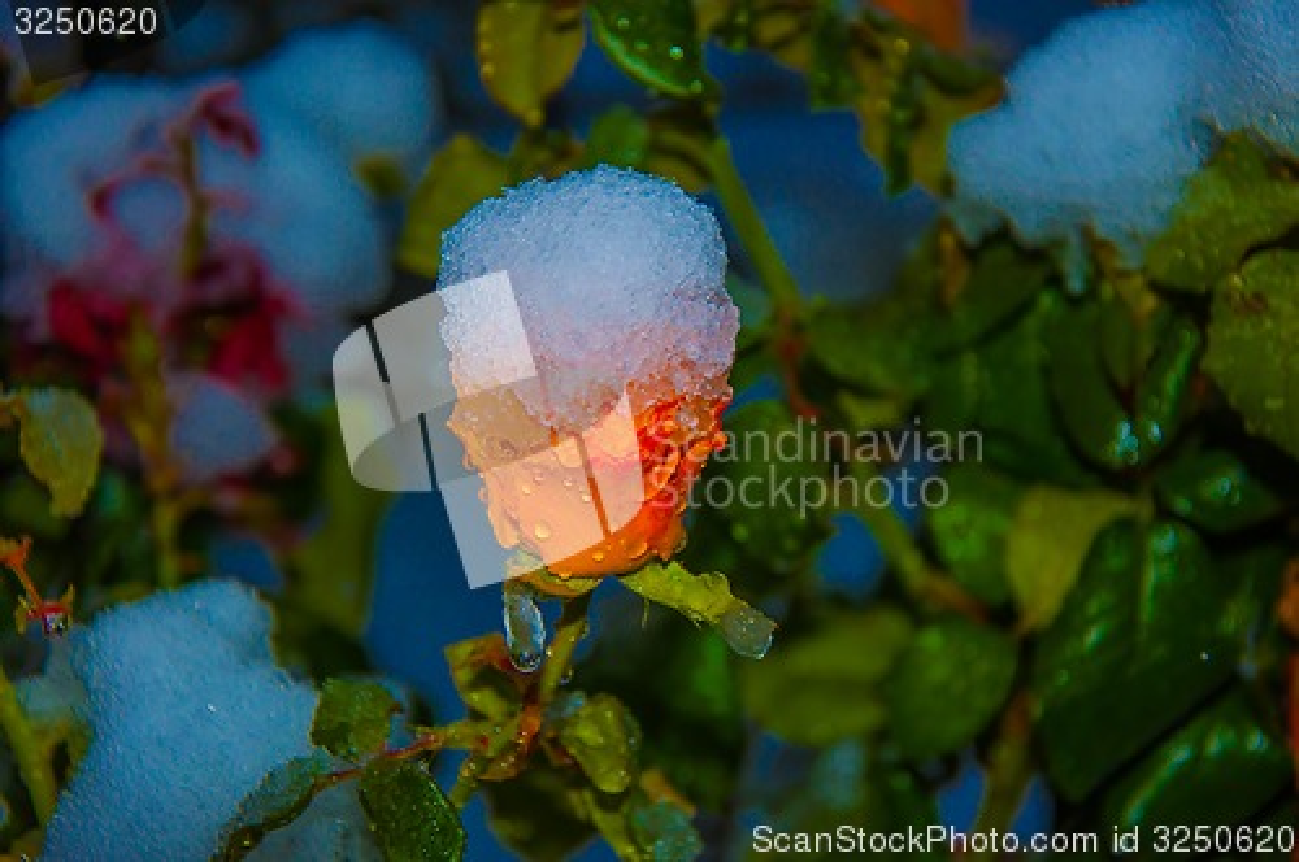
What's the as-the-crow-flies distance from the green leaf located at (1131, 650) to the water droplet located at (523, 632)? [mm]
~103 millimetres.
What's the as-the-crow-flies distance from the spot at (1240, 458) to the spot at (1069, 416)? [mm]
~29 millimetres.
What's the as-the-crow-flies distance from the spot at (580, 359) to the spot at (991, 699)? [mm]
~119 millimetres.
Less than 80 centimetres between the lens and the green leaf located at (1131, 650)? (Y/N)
Y.
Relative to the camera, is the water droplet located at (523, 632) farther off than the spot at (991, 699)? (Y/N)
N.
